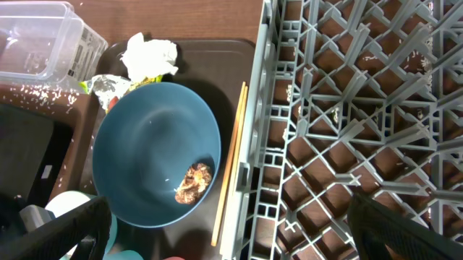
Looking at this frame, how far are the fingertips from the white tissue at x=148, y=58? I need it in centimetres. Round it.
approximately 36 centimetres
